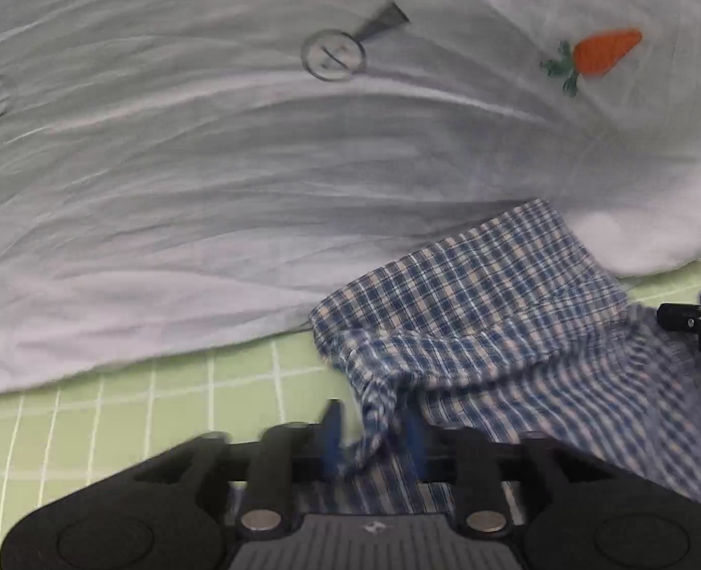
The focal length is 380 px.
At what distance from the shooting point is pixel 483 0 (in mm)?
133

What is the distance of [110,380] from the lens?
195 millimetres

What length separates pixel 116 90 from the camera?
144 millimetres

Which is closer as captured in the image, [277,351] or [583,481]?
[583,481]

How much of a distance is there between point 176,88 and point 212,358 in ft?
0.48

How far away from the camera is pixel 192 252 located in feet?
0.67

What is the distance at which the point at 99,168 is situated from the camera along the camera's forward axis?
0.17m

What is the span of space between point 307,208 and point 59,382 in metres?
0.20

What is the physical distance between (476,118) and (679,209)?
8.44 inches

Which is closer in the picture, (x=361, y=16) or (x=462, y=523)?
(x=462, y=523)

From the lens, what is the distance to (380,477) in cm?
13.9

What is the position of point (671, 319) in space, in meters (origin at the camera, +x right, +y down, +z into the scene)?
(0.216, 0.018, 0.190)

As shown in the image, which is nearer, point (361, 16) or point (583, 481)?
point (583, 481)

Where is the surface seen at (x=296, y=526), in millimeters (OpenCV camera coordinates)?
(-10, 42, 58)

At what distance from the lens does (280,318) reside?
0.21 metres

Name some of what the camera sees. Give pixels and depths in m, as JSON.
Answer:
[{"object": "green grid mat", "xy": [118, 418], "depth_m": 0.176}, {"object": "blue checked shirt", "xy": [476, 316], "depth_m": 0.191}, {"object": "large white garment", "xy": [220, 178], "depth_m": 0.186}, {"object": "embroidered orange carrot", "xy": [604, 52], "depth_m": 0.146}]

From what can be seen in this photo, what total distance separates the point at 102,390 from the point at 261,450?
0.17 meters

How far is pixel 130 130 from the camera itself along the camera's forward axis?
0.523 feet
